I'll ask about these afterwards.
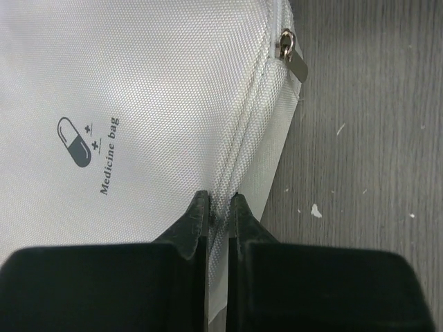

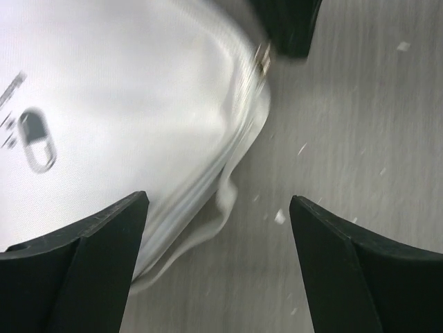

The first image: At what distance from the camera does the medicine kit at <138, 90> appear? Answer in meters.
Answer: About 0.162m.
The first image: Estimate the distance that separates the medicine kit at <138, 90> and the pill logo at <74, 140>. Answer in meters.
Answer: About 0.062m.
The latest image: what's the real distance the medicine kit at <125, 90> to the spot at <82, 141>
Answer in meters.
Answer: About 0.044m.
